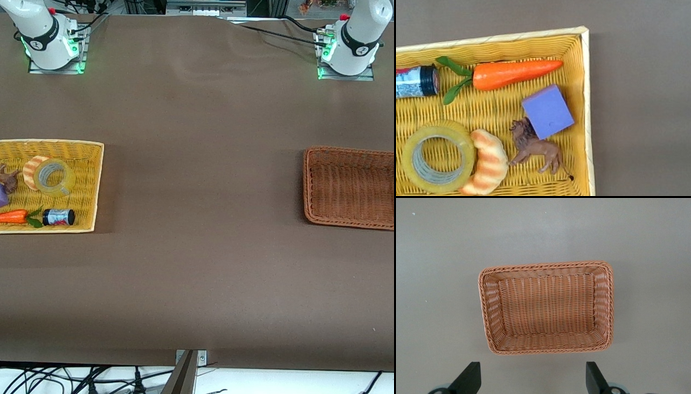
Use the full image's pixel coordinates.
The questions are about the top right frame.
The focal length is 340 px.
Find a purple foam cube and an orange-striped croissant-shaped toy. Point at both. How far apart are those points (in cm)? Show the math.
Purple foam cube: pixel (548, 111), depth ≈ 50.6 cm
Orange-striped croissant-shaped toy: pixel (485, 162), depth ≈ 55.0 cm
Gap in the image plane ≈ 12.9 cm
Depth gap = 55.0 - 50.6 = 4.4 cm
Total distance = sqrt(gap in the image plane^2 + depth gap^2) = sqrt(12.9^2 + 4.4^2) = 13.6 cm
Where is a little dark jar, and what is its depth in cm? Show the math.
Location: (410, 81)
Edge pixels: (408, 68), (410, 97)
Apparent size = sqrt((410 - 408)^2 + (97 - 68)^2) = 29 px
Physical size ≈ 4.4 cm
Depth = focal length * physical size / apparent size = 340 * 4.4 / 29 = 51.6 cm
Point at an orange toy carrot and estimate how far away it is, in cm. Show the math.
Location: (515, 74)
Edge pixels: (465, 77), (562, 62)
Apparent size = sqrt((562 - 465)^2 + (77 - 62)^2) = 98 px
Physical size ≈ 15.6 cm
Depth = focal length * physical size / apparent size = 340 * 15.6 / 98 = 54.1 cm
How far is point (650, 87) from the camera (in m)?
0.564
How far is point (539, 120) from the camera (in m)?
0.510
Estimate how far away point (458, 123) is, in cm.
57.1
